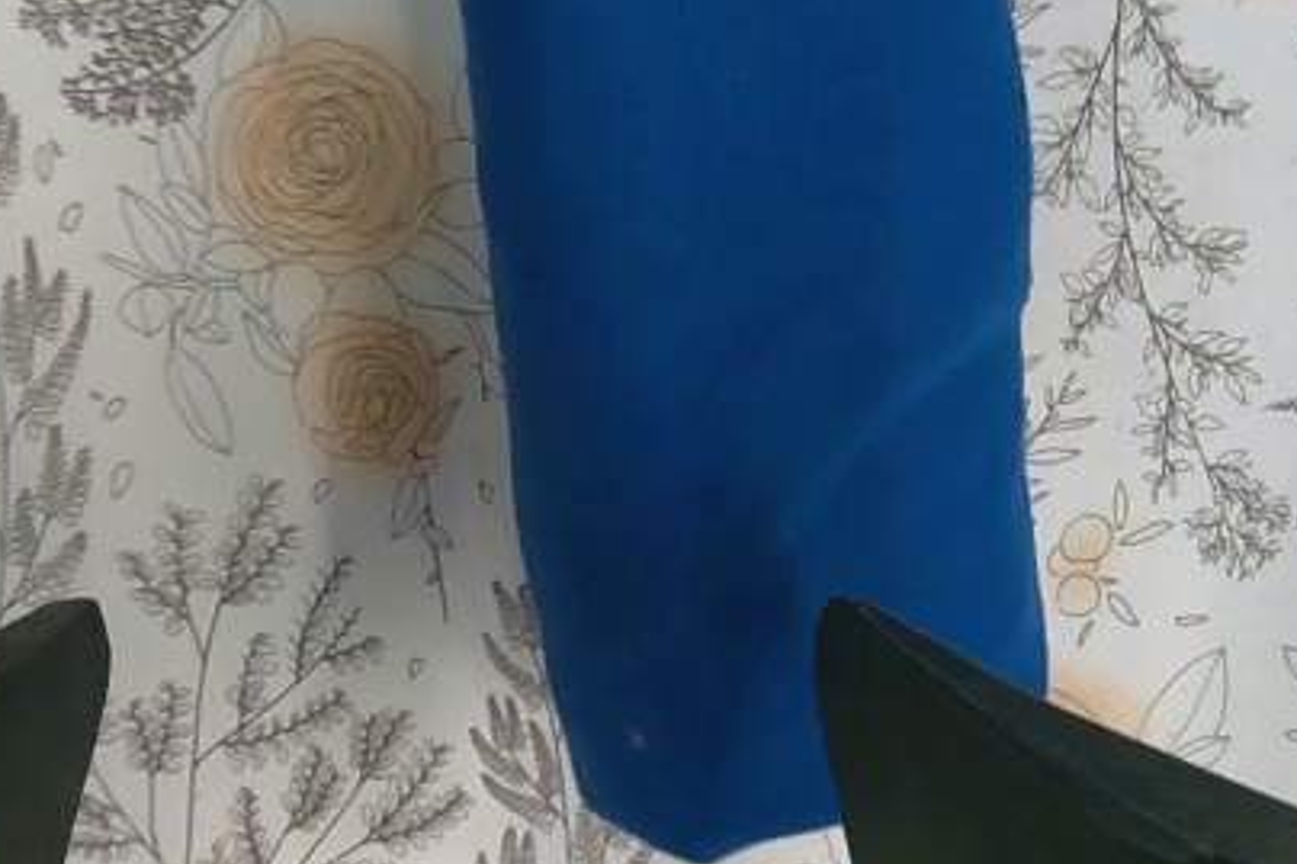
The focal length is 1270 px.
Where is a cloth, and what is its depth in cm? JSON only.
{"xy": [759, 146], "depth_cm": 15.9}
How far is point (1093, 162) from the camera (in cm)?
21.6
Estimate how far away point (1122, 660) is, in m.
0.232
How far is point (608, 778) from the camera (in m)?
0.183
